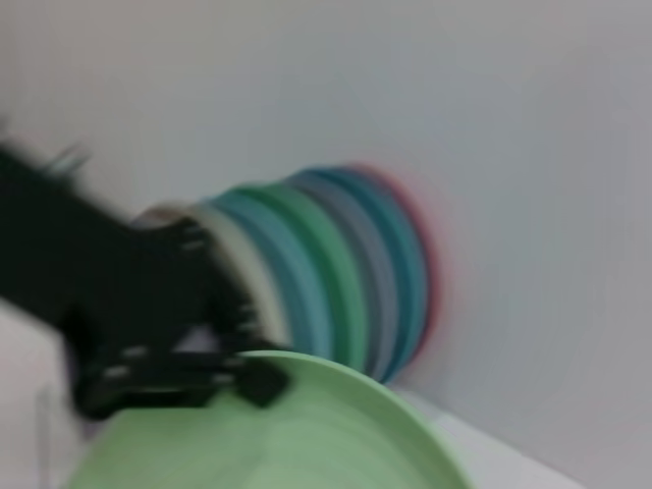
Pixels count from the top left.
Guess how far the surface at <238, 43> is from the lens. (in cm)

Around 58.8 cm.

Which one is deeper in the image, the surface at <350, 217> or the surface at <230, 84>?

I'd go with the surface at <230, 84>.

Which is closer to where the photo was taken from, the surface at <590, 55> or the surface at <365, 90>?

The surface at <590, 55> is closer to the camera.

What's the camera's distance to the surface at <590, 277>, in cm?

About 41.8 cm.

Find the depth of the surface at <373, 257>. (in cm)

About 44.2 cm.

